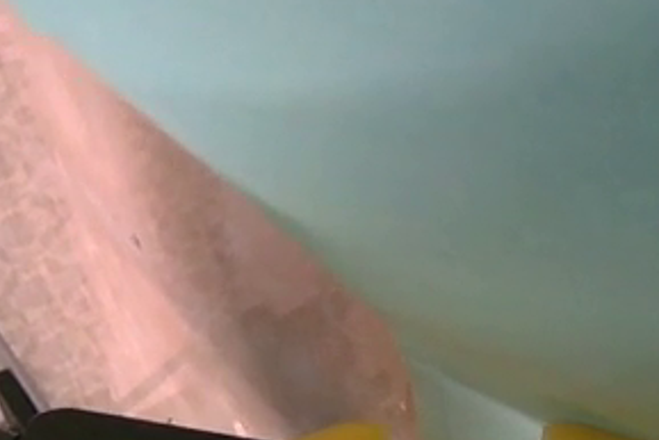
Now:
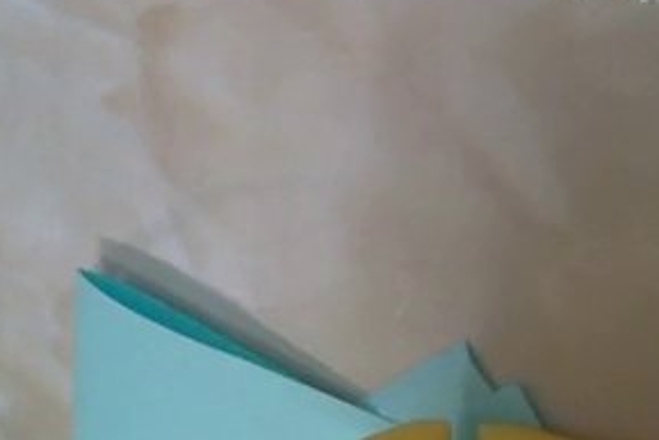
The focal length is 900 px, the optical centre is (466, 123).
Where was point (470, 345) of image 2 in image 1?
moved
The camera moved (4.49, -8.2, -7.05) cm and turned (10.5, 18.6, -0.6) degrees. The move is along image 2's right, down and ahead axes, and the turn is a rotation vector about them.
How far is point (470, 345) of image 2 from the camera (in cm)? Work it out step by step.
Same point in image 1: it moved, so can't triangulate
Depth ≈ 9.0 cm
